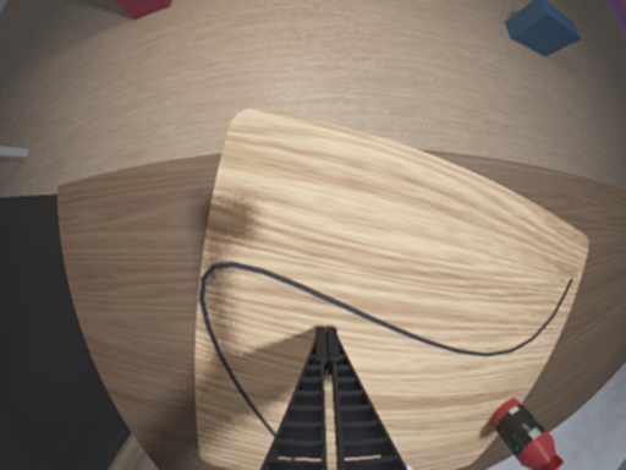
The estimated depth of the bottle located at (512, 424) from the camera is 16.2 cm.
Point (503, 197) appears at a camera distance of 15.9 cm.
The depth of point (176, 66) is 71.7 cm.
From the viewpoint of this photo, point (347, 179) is 15.4 cm away.
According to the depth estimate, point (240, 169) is 15.1 cm from the camera.
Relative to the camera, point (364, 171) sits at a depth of 15.4 cm.
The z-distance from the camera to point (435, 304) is 16.9 cm.
